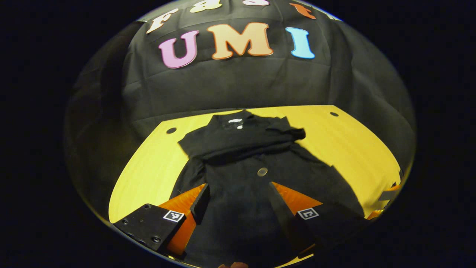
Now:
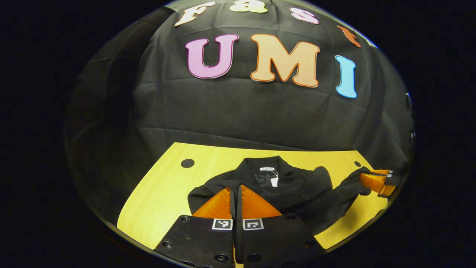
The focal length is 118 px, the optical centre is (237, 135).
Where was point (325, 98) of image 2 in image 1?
[282, 61]
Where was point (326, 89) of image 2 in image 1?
[282, 55]
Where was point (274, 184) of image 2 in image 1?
[241, 129]
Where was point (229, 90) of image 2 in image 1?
[198, 71]
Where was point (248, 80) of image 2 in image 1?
[212, 60]
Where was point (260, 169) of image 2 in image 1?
[229, 121]
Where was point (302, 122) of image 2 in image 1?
[266, 85]
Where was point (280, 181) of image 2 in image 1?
[243, 125]
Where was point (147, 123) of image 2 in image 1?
[138, 115]
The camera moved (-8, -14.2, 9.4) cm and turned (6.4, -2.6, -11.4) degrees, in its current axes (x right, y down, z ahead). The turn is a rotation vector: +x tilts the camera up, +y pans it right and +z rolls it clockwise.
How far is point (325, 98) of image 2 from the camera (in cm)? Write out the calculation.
Same point in image 1: (282, 61)
Lens distortion: too large to triangulate
Depth by eye ≈ 45.3 cm
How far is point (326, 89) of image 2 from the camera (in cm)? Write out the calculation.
Same point in image 1: (282, 55)
Lens distortion: too large to triangulate
Depth by eye ≈ 43.2 cm
